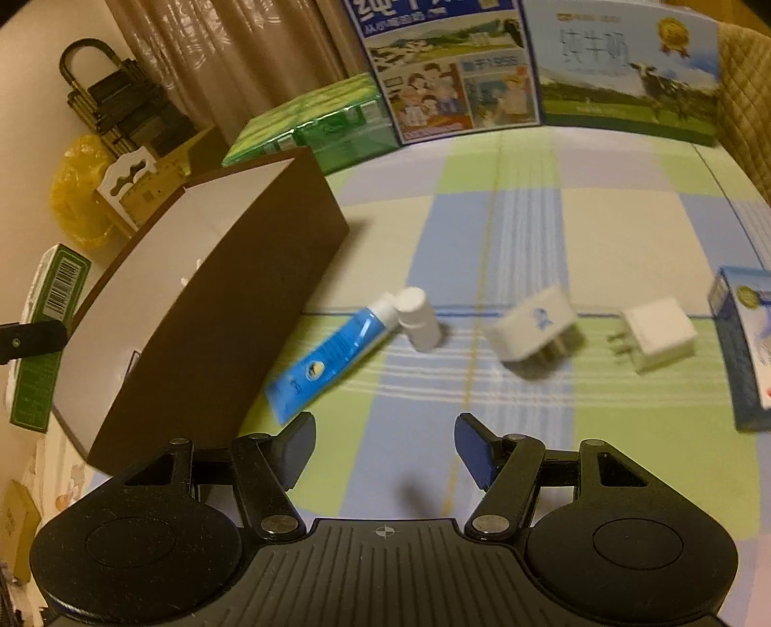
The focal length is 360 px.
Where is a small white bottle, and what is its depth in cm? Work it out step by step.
Position in the image: (418, 320)
Edges: (402, 327), (433, 311)
Size in the image = √((433 - 402)² + (327 - 311)²) = 35 px
Real size ≈ 2.6 cm
Depth = focal length × real size / size in the image = 360 × 2.6 / 35 = 26.7 cm
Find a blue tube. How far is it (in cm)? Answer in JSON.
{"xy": [322, 366], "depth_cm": 29.4}
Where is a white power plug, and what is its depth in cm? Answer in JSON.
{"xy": [657, 336], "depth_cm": 19.3}
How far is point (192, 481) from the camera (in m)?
0.068
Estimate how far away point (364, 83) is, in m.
0.506
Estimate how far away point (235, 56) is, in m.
1.140
